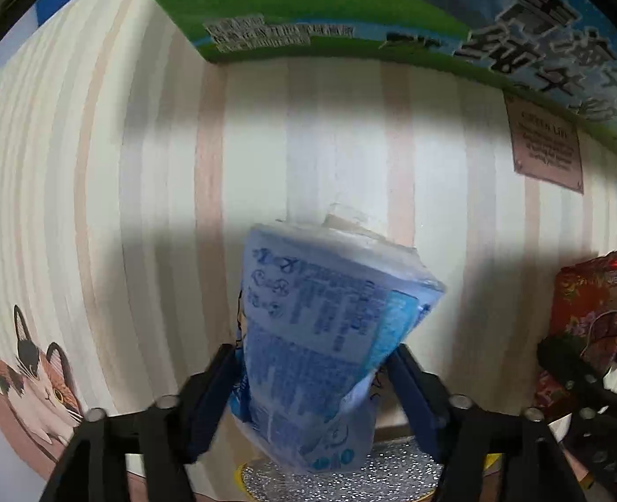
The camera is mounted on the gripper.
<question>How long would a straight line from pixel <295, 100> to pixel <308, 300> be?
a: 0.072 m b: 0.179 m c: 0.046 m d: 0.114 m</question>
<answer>a: 0.072 m</answer>
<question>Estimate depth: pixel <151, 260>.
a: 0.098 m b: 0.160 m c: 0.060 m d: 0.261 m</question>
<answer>a: 0.098 m</answer>
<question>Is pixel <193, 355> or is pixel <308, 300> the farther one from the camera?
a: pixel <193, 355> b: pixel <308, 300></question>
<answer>a: pixel <193, 355></answer>
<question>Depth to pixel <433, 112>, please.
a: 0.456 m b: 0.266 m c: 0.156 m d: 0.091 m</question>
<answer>d: 0.091 m</answer>
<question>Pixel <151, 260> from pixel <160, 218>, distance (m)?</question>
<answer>0.017 m.</answer>
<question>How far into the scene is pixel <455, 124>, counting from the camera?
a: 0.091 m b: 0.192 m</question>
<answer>a: 0.091 m</answer>
